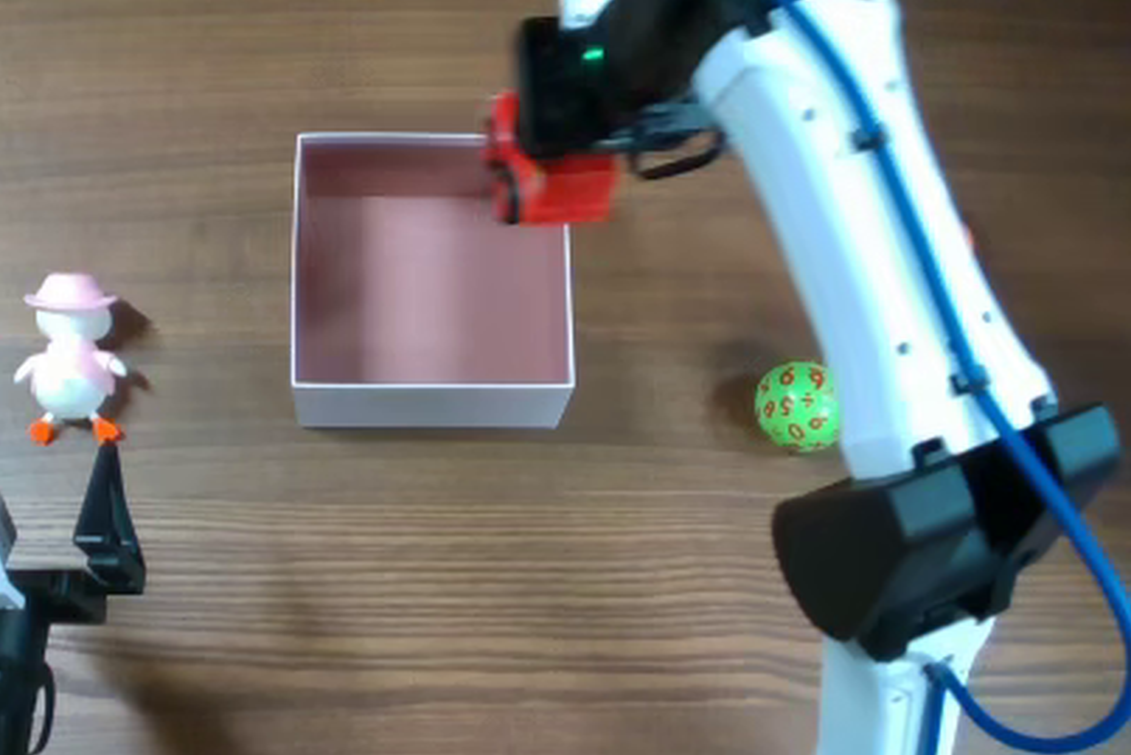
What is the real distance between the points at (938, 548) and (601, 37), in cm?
28.8
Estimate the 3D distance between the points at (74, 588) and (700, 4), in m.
0.428
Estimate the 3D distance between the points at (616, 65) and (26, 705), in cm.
44.6
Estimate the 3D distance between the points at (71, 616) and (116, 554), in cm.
5.2
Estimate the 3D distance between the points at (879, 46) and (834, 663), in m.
0.288
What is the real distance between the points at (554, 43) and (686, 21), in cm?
15.5
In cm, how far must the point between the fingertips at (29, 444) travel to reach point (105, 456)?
5.4
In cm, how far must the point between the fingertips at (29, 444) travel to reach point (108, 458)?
5.5
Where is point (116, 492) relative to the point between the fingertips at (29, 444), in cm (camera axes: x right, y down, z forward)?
5.4, 2.7, -1.2
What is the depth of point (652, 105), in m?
0.625
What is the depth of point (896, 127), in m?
0.476
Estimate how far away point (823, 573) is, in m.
0.535
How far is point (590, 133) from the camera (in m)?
0.658
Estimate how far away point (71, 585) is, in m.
0.684
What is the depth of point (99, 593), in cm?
73.1
